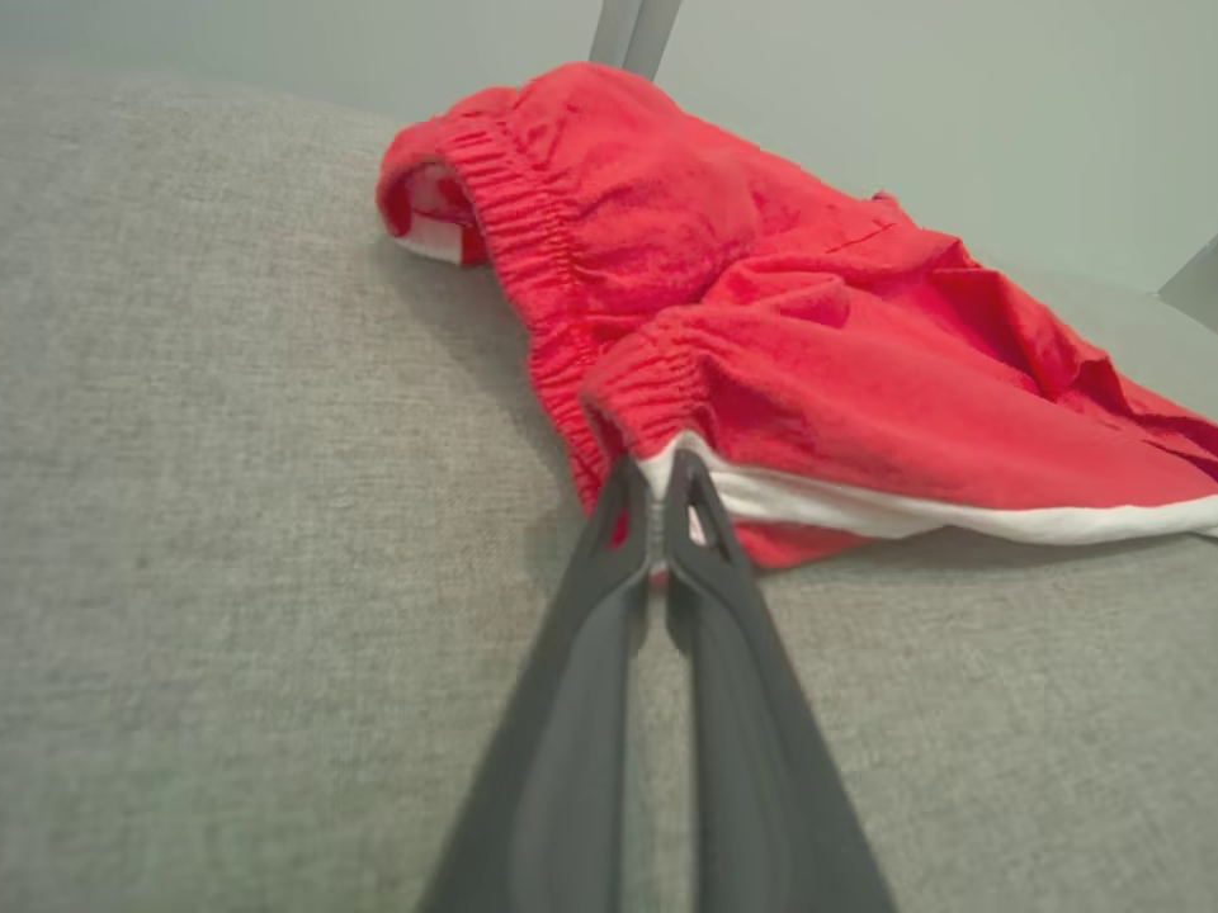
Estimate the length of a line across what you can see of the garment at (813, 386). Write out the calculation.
Physical size ≈ 23.4 cm
Opposite edges: (379, 180), (1131, 537)
Size in the image = √((1131 − 379)² + (537 − 180)²) = 832 px
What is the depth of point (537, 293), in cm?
13.6
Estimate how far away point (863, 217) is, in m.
0.194
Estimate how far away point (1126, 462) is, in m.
0.193
